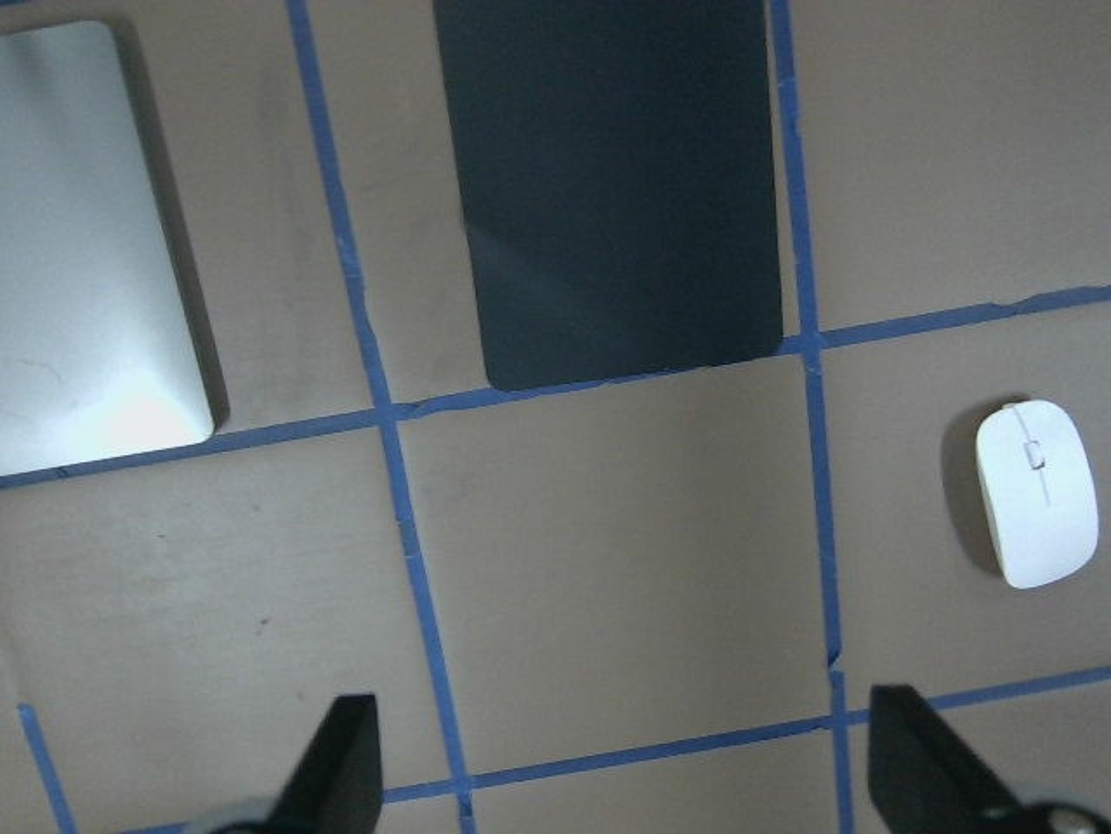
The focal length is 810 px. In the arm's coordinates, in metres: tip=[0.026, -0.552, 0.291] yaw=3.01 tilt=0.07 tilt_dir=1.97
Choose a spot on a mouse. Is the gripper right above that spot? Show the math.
Mouse: at (1032, 459)
Spot straight below the gripper: (563, 432)
Offset right in the picture ≈ 0.259 m
Offset up in the picture ≈ -0.019 m
Picture right, in the arm's axes = (cos(yaw), sin(yaw)) = (cos(3.01), sin(3.01)) = (-0.991, 0.131)
Picture up, in the arm's axes = (-sin(yaw), cos(yaw)) = (-0.131, -0.991)
Move = offset right × picture right + offset up × picture up = 0.259 × (-0.991, 0.131) + (-0.019) × (-0.131, -0.991) = (-0.254, 0.053) m
Goal = tip + move = (0.026, -0.552) + (-0.254, 0.053) = (-0.228, -0.499) m
Length of the move = √((-0.254)² + 0.053²) = 0.259 m
Lined up (within 0.02 m)? 0.259 ≥ 0.02, so no
